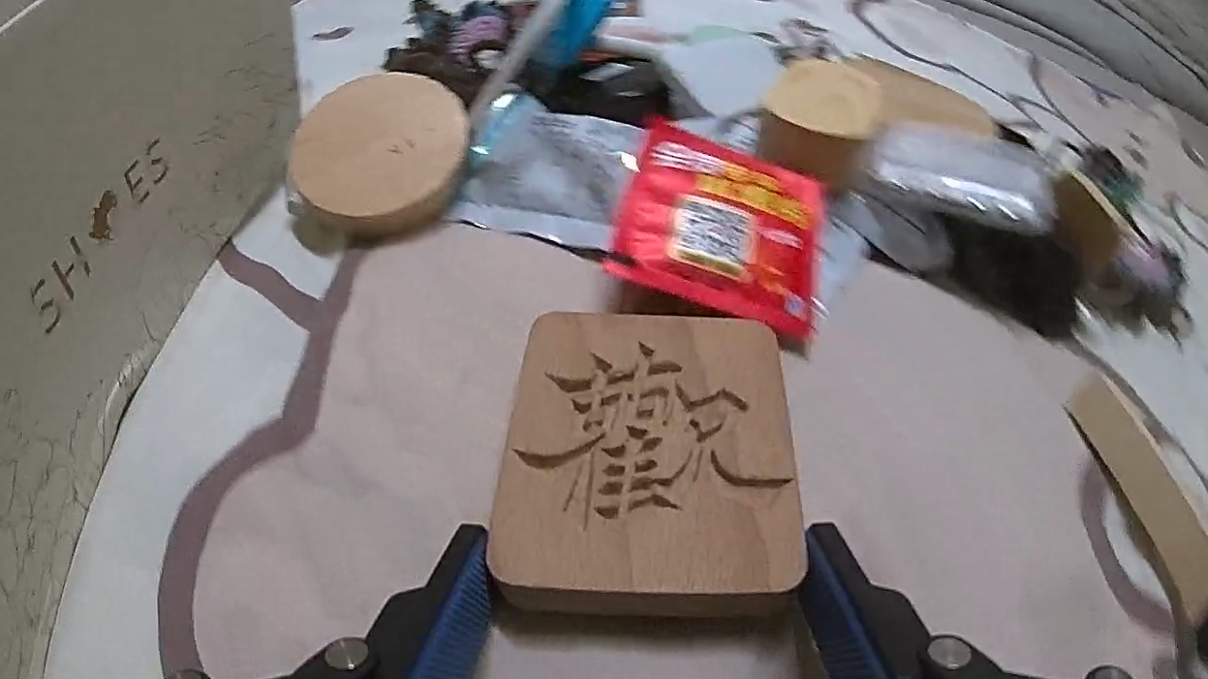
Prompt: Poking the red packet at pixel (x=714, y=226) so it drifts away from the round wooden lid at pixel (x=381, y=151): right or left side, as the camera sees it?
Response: left

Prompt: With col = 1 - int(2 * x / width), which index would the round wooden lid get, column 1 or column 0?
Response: column 1

